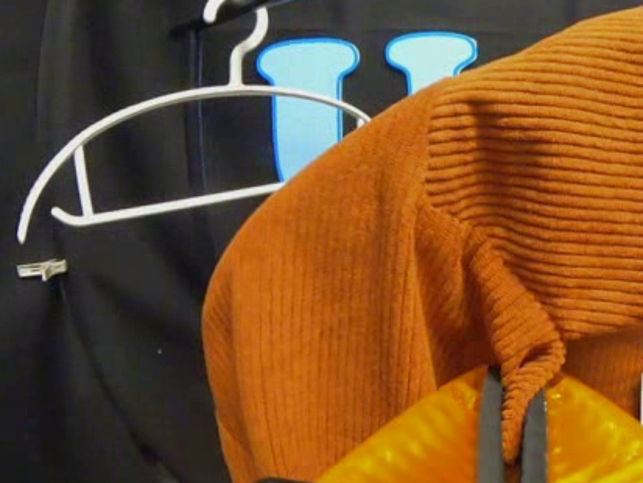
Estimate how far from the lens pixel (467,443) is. 102mm
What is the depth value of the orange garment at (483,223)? 119mm
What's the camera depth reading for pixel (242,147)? 791mm
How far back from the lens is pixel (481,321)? 123mm
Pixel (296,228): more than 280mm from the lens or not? no
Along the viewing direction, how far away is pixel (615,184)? 100mm
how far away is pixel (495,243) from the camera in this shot 118mm
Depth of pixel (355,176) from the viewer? 132mm
